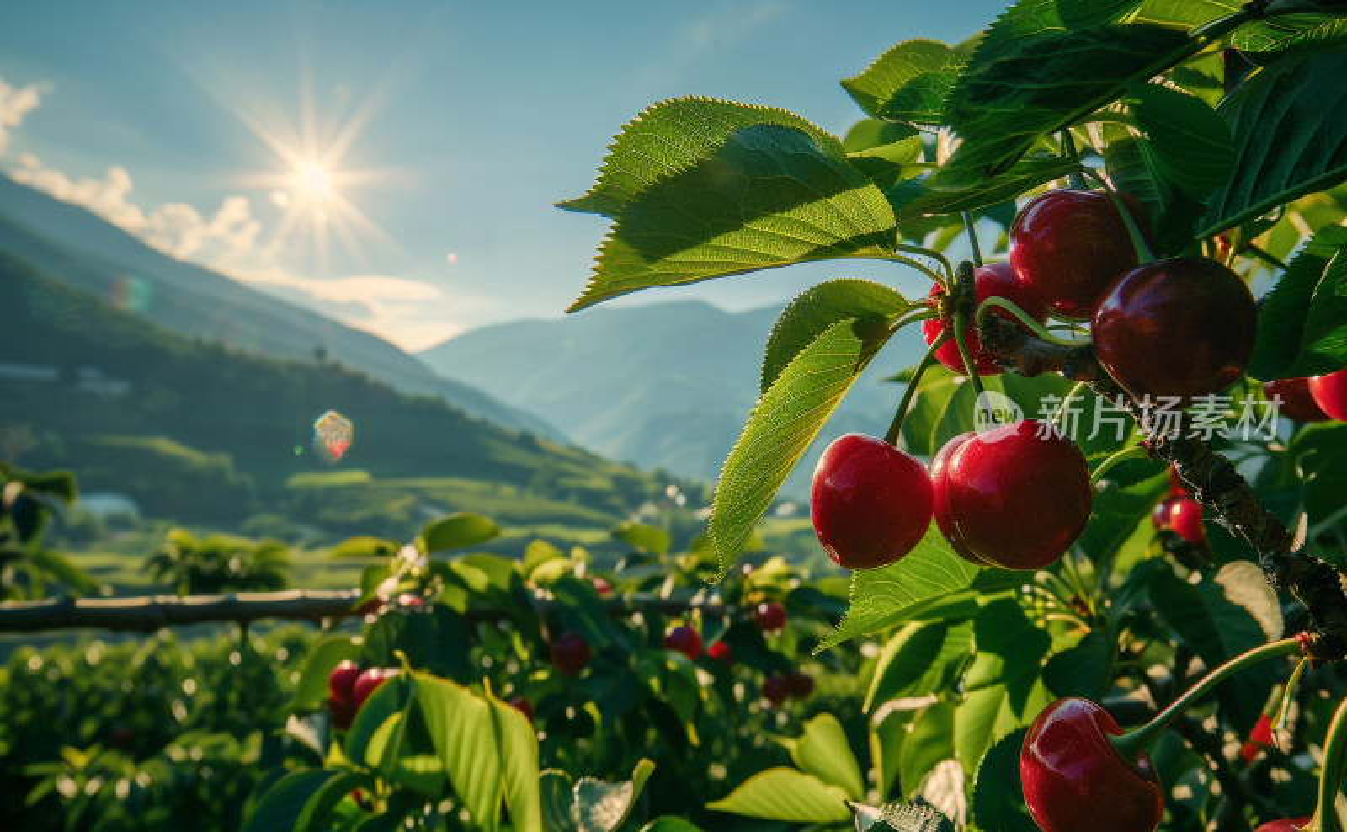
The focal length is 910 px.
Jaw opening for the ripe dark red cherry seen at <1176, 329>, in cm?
It's about 2.2 centimetres across.
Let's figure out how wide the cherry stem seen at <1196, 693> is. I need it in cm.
Something like 0.2 centimetres.
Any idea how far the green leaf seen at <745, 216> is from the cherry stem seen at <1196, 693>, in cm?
Somewhere around 10.3 centimetres.
